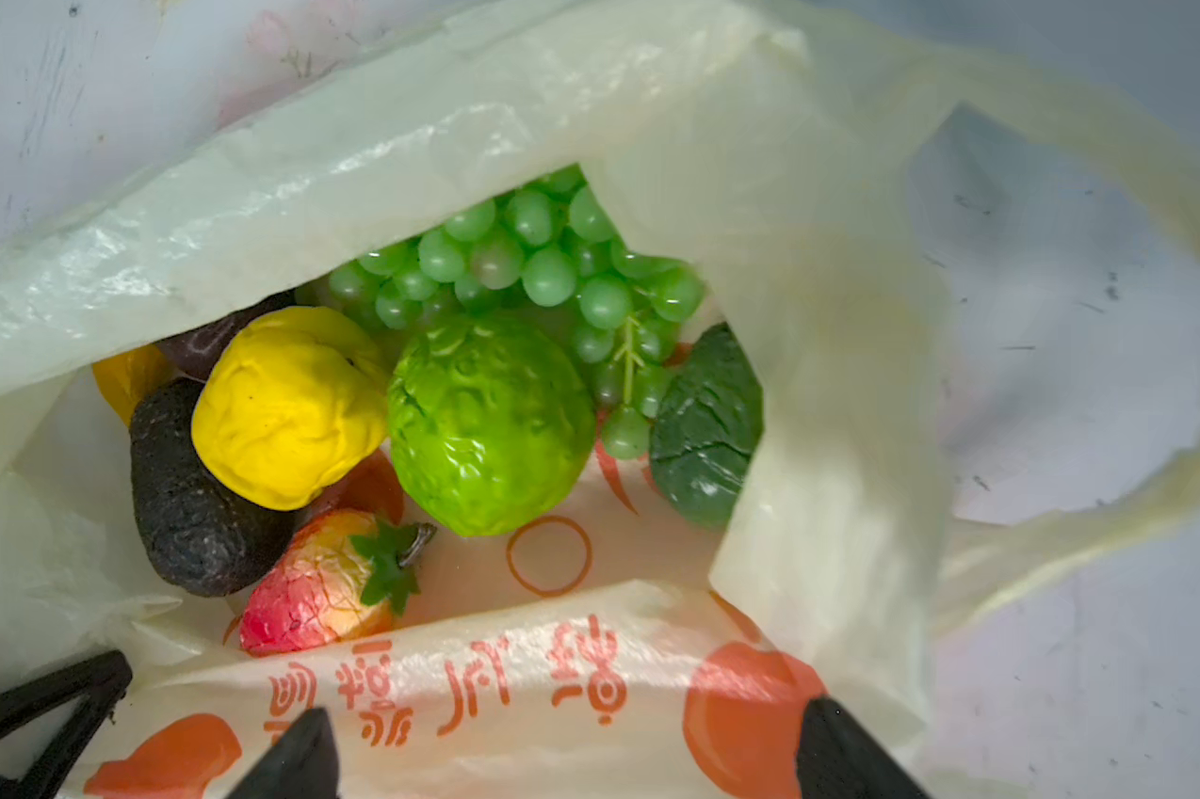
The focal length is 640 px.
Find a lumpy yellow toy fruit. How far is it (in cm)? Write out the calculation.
Position in the image: (291, 415)
Edges: (235, 337), (346, 472)
Size in pixels = sqrt((346 - 235)^2 + (472 - 337)^2) = 175 px
Actual size ≈ 6.0 cm
Distance from the camera = focal length * actual size / size in pixels = 640 * 6.0 / 175 = 21.9 cm
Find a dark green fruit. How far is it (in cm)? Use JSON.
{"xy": [711, 411], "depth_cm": 19.6}
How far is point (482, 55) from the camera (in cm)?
13.0
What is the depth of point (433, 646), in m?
0.217
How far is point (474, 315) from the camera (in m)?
0.219
